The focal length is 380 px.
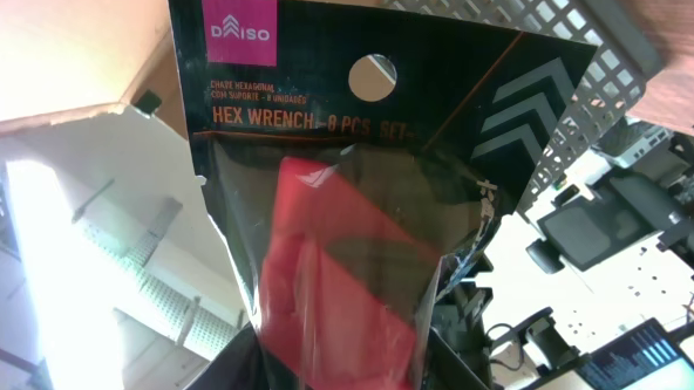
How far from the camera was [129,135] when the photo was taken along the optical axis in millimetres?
2486

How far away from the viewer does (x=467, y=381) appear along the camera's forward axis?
0.063m

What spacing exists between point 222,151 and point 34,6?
0.586 meters

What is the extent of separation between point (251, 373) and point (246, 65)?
6.5 cm

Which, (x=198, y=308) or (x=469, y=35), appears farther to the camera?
(x=198, y=308)

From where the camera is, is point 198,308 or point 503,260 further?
point 503,260

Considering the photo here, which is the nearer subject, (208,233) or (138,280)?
(138,280)

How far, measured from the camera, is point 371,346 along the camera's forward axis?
0.072 metres

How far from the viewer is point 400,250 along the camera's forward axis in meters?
0.081

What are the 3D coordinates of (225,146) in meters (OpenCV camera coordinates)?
(-0.030, -0.012, 0.092)

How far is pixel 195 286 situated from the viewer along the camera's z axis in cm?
239.6

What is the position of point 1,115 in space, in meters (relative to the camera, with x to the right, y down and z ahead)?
(-0.530, -0.123, 0.566)

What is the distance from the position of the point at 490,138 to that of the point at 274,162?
53mm

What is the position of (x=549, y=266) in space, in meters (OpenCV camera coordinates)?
(1.472, 0.521, 2.788)

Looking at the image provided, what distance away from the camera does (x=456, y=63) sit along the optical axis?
0.288ft

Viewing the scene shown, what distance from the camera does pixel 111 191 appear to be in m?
2.617

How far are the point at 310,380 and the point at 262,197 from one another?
0.130ft

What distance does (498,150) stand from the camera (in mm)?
96

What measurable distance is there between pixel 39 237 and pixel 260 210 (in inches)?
84.28

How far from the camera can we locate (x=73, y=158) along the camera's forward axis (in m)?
2.527

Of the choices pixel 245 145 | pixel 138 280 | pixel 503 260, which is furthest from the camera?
pixel 503 260

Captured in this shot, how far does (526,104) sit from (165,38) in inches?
37.16

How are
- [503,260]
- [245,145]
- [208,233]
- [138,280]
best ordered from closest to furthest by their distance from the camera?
[245,145], [138,280], [208,233], [503,260]
